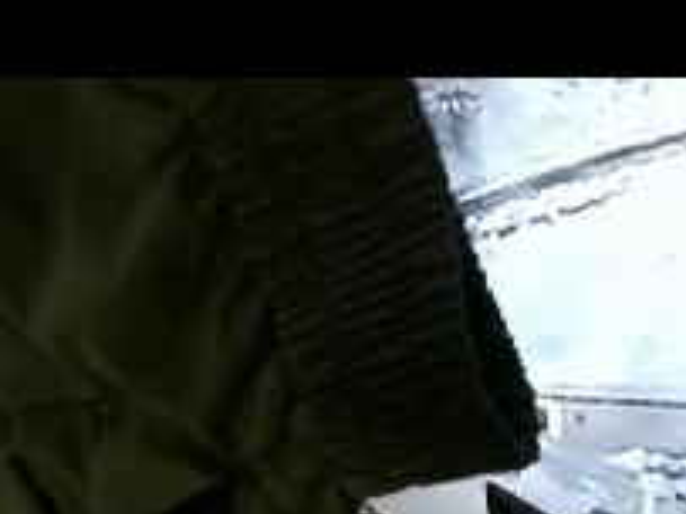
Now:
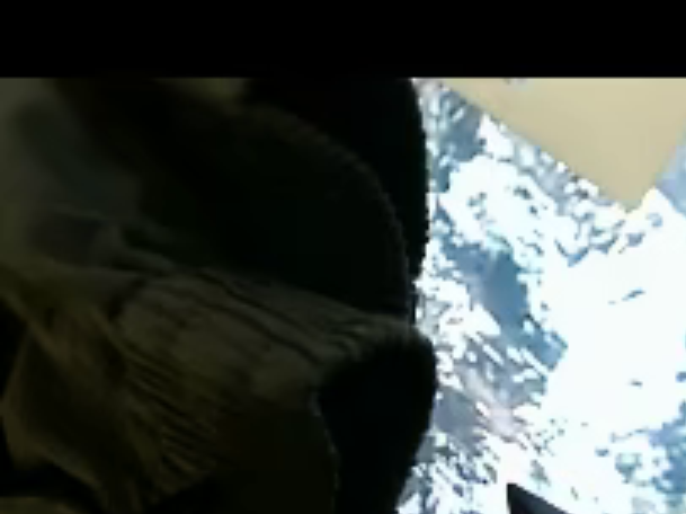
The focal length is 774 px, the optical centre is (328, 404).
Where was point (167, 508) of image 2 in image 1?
on the gripper
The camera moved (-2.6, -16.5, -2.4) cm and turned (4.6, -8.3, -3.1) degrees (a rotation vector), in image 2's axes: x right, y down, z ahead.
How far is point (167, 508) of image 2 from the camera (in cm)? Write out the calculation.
Match in image 1: it moves with the camera, so can't triangulate
Depth by eye ~ 15.0 cm
